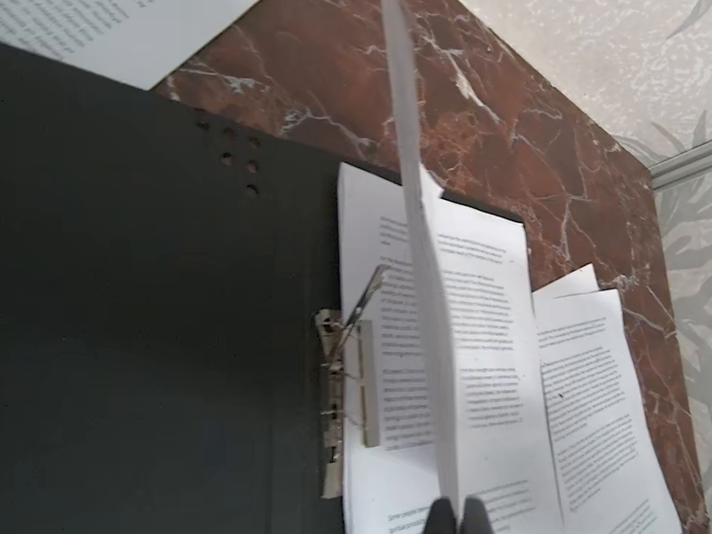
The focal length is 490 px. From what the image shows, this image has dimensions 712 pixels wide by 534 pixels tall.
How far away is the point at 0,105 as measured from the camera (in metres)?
0.254

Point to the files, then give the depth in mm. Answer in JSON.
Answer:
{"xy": [491, 342], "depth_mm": 396}

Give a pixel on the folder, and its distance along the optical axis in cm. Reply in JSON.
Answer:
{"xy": [24, 342], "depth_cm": 23.8}

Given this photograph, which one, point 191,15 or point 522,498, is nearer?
point 191,15

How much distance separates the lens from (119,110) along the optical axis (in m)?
0.282

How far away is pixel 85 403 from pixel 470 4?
504 mm

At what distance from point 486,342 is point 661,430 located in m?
0.316

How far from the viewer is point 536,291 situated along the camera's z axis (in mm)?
454

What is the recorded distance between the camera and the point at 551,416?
0.421 m

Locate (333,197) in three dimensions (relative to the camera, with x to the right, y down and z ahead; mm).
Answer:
(-12, -44, 343)

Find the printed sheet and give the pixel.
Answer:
[417, 236]

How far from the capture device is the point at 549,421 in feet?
1.371

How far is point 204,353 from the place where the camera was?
0.902 ft

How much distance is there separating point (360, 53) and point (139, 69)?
0.556 feet

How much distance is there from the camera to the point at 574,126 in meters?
0.592

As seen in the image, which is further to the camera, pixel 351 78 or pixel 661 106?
pixel 661 106

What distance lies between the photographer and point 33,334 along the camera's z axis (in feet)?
0.788

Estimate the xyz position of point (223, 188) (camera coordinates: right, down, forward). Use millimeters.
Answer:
(-72, -42, 301)

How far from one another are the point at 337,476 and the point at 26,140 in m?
0.218

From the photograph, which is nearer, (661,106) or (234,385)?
(234,385)
